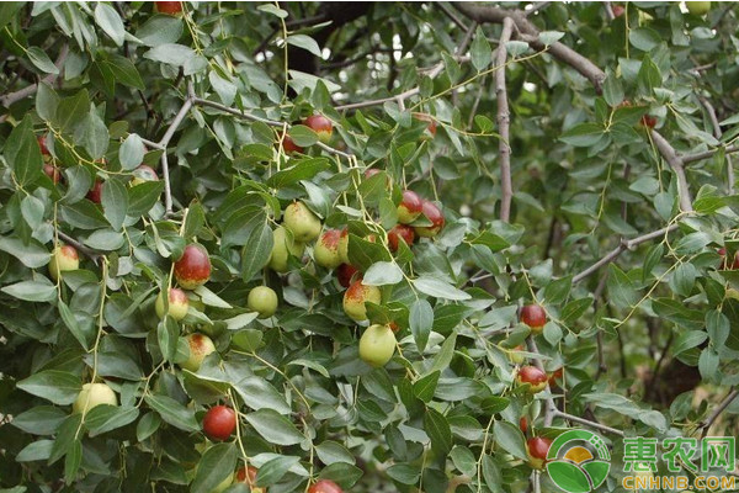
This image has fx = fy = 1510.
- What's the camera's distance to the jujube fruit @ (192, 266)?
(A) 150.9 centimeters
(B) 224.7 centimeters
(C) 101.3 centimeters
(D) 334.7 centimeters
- C
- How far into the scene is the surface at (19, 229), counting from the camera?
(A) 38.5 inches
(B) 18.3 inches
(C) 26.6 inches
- A
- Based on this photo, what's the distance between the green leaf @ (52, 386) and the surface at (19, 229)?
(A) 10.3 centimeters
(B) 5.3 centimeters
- A
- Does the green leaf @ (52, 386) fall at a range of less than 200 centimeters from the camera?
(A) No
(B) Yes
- B
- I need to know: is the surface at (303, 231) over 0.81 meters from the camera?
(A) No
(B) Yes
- B
